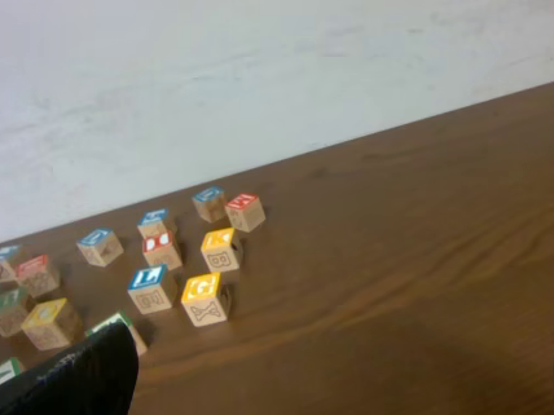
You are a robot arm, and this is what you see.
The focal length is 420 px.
the cube at (152, 288) forward separation from fingertips along the tool axis (inches): 9.1
left or right from the gripper to the cube at (152, 288): left
